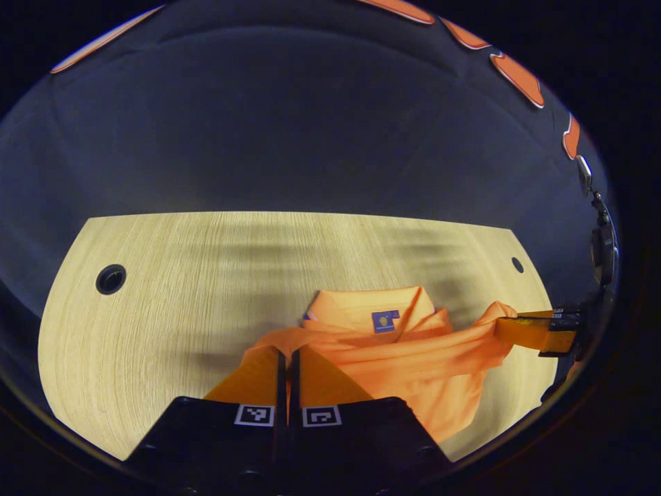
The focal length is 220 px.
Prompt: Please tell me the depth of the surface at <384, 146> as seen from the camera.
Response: Around 25.8cm.

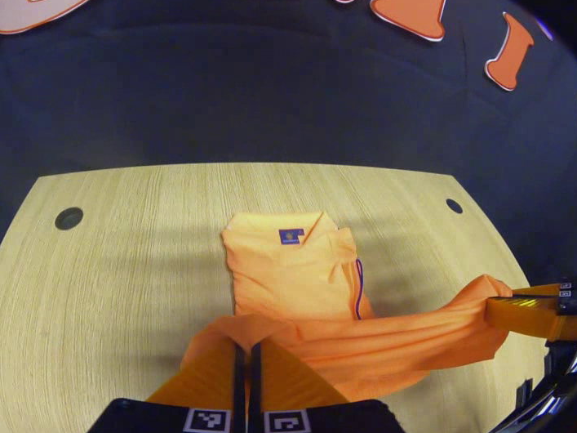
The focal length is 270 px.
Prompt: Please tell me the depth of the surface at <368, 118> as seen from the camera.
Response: Around 46.6cm.

